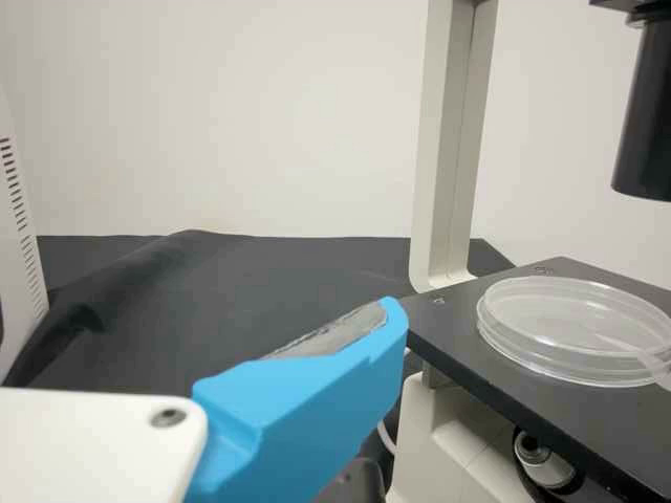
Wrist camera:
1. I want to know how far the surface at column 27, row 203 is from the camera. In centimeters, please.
about 49.8cm
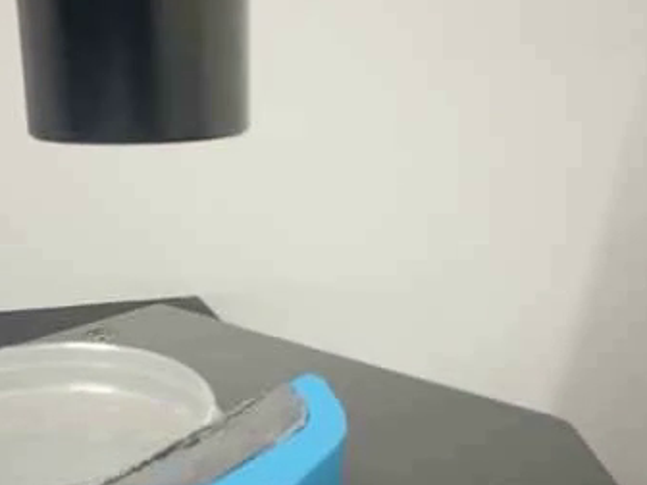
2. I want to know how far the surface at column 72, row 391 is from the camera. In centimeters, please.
about 18.6cm
